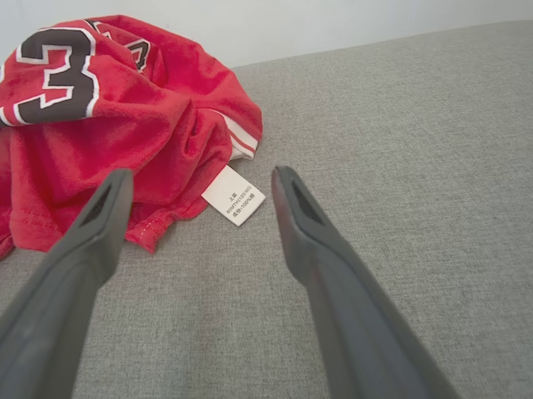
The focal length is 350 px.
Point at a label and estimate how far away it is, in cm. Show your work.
Position in the image: (234, 195)
Endpoints: (213, 180), (253, 213)
Apparent size = √((253 − 213)² + (213 − 180)²) = 52 px
Actual size ≈ 3.3 cm
Distance from the camera = focal length × actual size / apparent size = 350 × 3.3 / 52 = 22.2 cm
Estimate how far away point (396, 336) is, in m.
0.06
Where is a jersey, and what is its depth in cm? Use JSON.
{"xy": [92, 121], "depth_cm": 19.0}
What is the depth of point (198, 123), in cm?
22.3
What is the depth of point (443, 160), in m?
0.22
